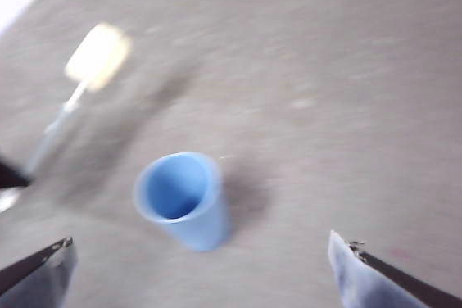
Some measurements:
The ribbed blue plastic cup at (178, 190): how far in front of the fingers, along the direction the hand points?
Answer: approx. 27.3 centimeters
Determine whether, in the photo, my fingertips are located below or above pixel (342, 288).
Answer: above
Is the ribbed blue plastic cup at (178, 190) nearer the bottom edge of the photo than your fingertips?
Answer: no
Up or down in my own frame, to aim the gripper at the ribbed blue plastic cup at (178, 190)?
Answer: down
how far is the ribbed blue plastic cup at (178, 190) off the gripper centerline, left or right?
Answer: left by 3.1 centimeters
